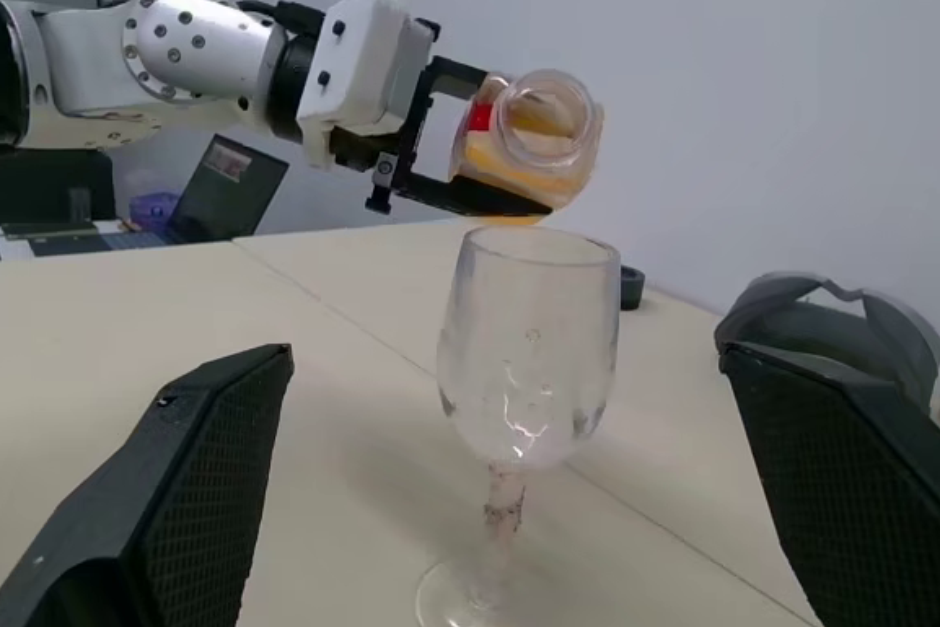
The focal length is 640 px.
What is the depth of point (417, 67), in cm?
24.2
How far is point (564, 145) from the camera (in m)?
0.257
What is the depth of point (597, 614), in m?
0.291
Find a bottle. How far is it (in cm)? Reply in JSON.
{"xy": [528, 131], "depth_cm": 25.8}
